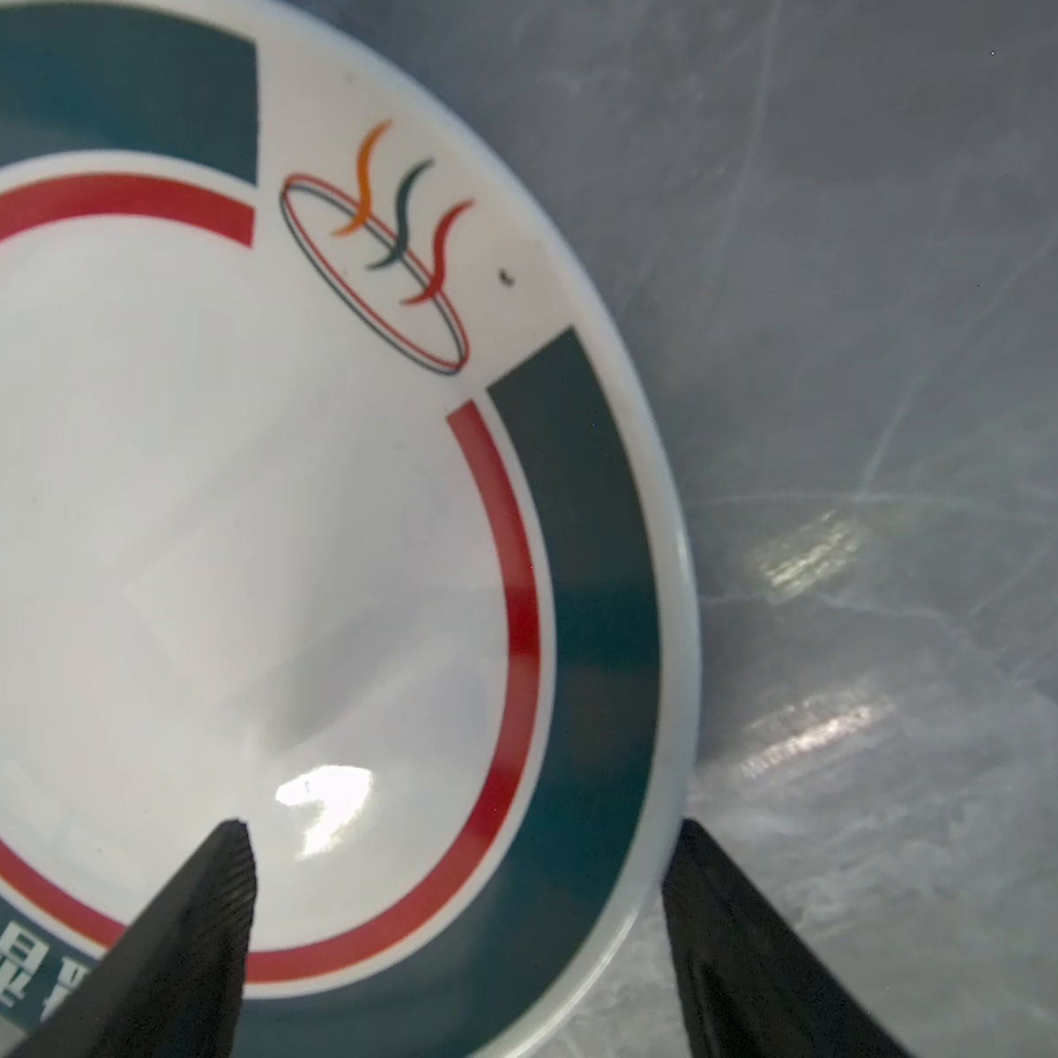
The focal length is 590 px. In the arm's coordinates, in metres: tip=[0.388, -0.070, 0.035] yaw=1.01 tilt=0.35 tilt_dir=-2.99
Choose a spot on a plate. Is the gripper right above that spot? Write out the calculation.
Plate: at (190, 549)
Going straight down, the gripper lands at: (473, 813)
Error right in the picture ≈ -0.053 m
Error up in the picture ≈ 0.040 m
Picture right, in the arm's axes = (cos(yaw), sin(yaw)) = (cos(1.01), sin(1.01)) = (0.532, 0.847)
Picture up, in the arm's axes = (-sin(yaw), cos(yaw)) = (-0.847, 0.532)
Move = error right × picture right + error up × picture up = -0.053 × (0.532, 0.847) + 0.040 × (-0.847, 0.532) = (-0.062, -0.024) m
Goal = tip + move = (0.388, -0.070) + (-0.062, -0.024) = (0.326, -0.094) m
Length of the move = √((-0.062)² + (-0.024)²) = 0.066 m
Lined up (within 0.02 m)? 0.066 ≥ 0.02, so no
